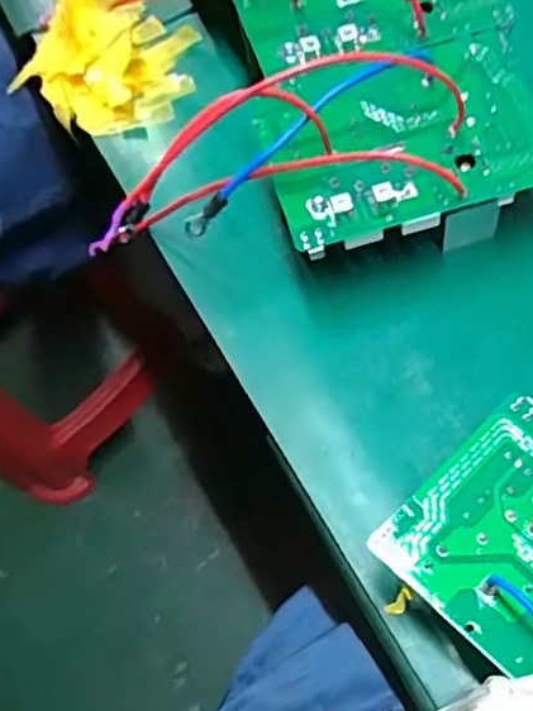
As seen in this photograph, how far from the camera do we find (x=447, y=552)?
1.008ft

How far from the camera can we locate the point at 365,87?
17.71 inches

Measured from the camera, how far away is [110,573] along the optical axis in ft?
3.801

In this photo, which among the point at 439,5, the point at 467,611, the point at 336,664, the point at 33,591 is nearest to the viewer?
the point at 467,611

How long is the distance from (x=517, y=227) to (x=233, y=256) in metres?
0.179

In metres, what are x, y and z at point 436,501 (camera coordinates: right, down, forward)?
(0.080, 0.070, 0.321)

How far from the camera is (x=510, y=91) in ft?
1.442

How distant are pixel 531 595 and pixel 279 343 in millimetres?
222

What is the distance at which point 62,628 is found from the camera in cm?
113.0

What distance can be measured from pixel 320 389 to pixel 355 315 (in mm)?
54

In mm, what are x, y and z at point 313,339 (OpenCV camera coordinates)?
(31, -6, 448)

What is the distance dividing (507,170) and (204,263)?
0.191 m

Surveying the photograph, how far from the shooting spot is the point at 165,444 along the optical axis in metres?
1.212

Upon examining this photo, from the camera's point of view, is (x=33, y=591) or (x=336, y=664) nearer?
(x=336, y=664)

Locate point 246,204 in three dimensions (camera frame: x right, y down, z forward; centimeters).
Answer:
(-0.8, -8.7, 47.9)

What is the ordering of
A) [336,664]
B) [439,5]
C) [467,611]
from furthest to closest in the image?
[439,5] → [336,664] → [467,611]

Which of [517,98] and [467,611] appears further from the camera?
[517,98]

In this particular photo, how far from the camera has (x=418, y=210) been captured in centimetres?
40.9

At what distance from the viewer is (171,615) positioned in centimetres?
110.3

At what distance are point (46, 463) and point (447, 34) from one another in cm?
96.8

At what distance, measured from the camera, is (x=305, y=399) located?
0.430 m

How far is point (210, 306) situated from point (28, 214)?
13.83 inches
